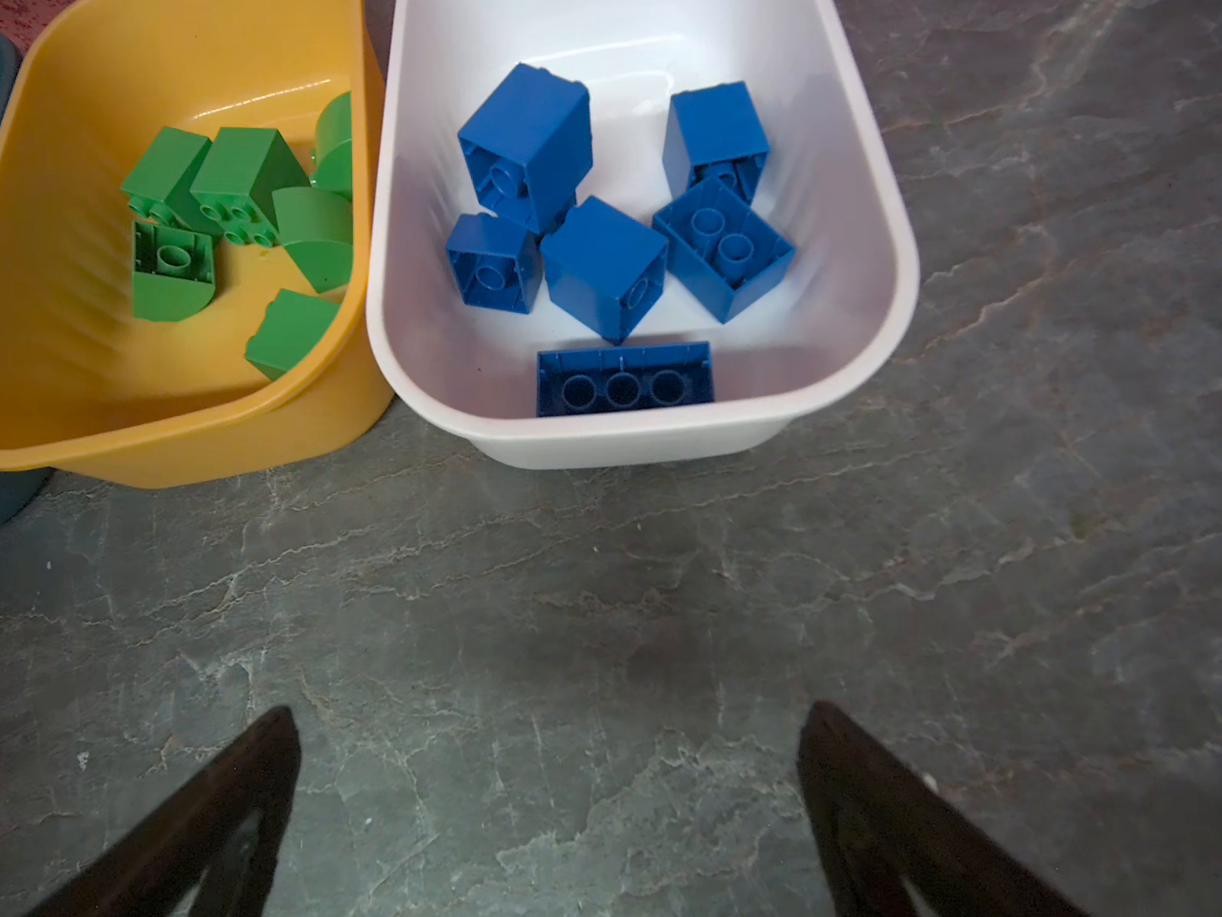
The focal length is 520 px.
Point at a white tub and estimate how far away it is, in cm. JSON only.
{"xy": [757, 33], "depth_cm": 23.1}
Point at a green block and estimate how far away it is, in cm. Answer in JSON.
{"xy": [253, 163], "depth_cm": 24.0}
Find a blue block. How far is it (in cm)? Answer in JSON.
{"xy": [604, 253], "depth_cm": 19.6}
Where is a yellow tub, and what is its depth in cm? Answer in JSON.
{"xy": [59, 383], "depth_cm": 21.9}
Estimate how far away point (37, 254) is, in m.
0.222
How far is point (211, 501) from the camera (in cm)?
22.3
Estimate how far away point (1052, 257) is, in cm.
21.0
